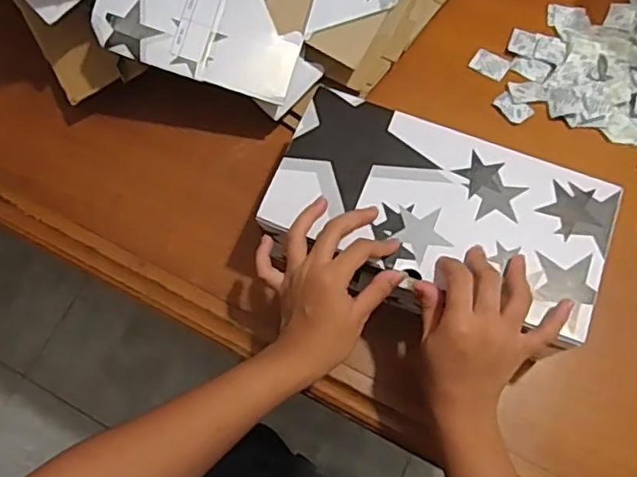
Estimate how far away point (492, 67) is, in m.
0.675
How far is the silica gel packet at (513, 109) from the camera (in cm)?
65.4
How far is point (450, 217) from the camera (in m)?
0.507
